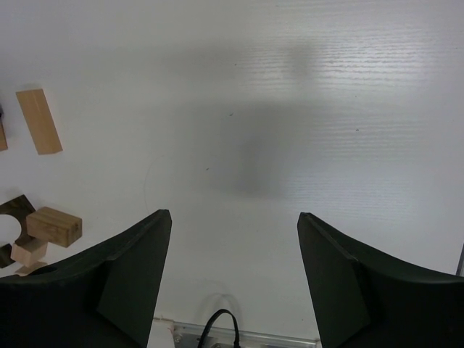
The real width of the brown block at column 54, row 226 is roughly 4.1 centimetres.
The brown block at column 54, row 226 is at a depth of 36.1 centimetres.
